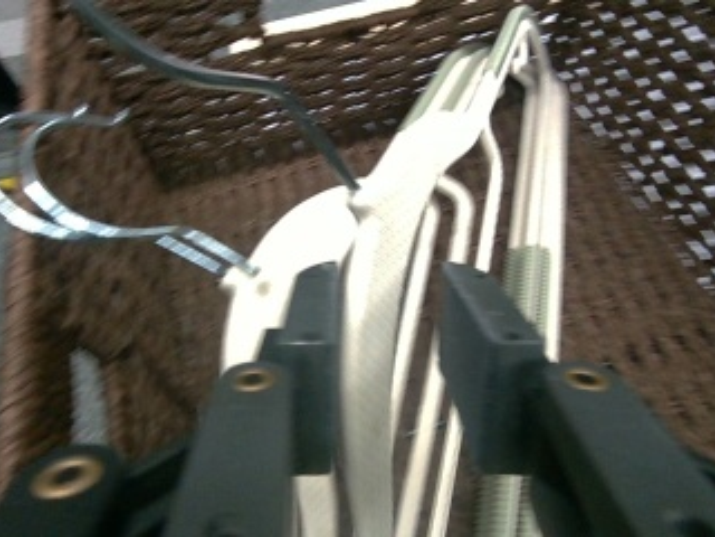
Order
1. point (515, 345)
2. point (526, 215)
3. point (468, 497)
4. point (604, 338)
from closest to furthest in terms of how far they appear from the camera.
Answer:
1. point (515, 345)
2. point (468, 497)
3. point (604, 338)
4. point (526, 215)

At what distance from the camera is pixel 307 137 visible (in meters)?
0.28

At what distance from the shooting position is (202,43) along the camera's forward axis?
224 mm

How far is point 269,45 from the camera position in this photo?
236 mm

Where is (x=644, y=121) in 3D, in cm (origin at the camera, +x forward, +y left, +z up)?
(24.4, -14.5, 7.4)

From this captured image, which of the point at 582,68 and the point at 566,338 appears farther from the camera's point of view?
the point at 582,68

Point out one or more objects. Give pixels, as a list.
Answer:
- top hanger (405, 177)

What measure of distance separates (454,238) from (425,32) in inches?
4.40

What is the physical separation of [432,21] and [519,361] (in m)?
0.23

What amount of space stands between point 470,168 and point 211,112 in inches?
5.63

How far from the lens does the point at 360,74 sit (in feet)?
0.87

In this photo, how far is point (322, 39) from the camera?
0.24m

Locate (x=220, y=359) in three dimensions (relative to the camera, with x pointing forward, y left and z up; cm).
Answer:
(22.4, 6.4, -4.2)

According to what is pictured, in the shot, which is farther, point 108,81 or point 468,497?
point 108,81

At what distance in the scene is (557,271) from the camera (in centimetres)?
23.3

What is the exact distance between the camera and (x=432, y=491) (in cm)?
19.5

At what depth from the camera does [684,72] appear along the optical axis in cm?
21.7
